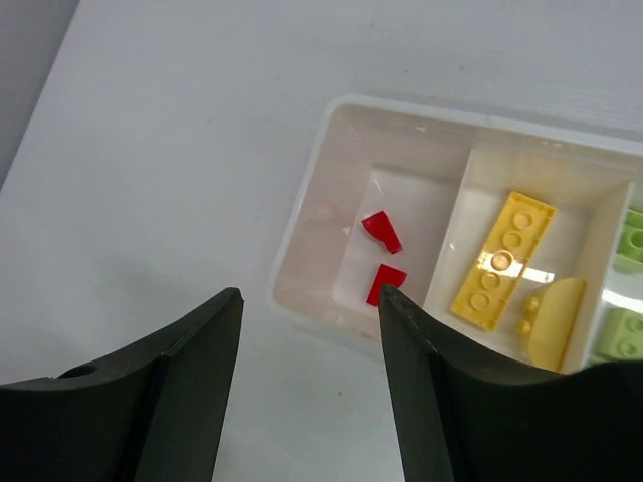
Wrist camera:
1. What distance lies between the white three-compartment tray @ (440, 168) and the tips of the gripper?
My estimate: 17.7 cm.
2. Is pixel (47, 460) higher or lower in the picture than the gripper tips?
In the picture, pixel (47, 460) appears lower than the gripper tips.
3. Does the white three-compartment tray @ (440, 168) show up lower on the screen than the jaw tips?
No.
